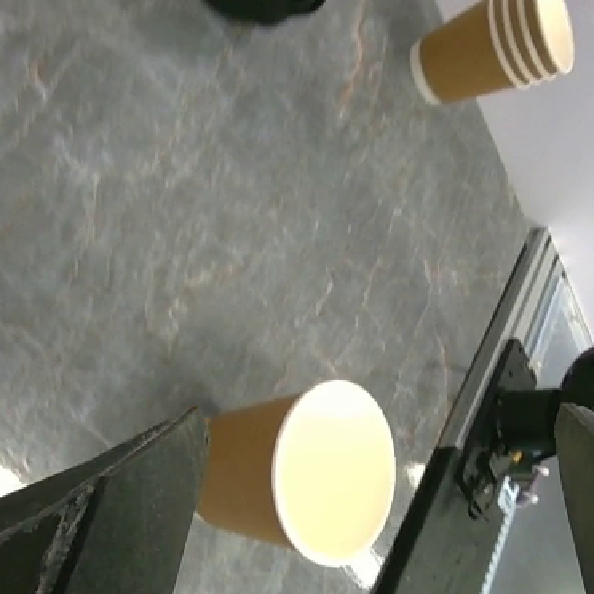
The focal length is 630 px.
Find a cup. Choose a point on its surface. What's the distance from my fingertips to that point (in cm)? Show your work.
Where the fingertips would meet: pixel (379, 422), depth ≈ 14.9 cm
Cup: pixel (300, 465), depth ≈ 28.4 cm
Forward = object depth - fingertip depth = 28.4 - 14.9 = 13.5 cm
Right of the fingertips ≈ -3.7 cm
Down from the fingertips ≈ 3.6 cm
Distance = √(forward² + right² + down²) = √(13.5² + (-3.7)² + 3.6²) = 14.5 cm
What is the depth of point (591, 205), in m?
0.78
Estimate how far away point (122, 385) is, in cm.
31.5
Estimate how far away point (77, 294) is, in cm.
30.2
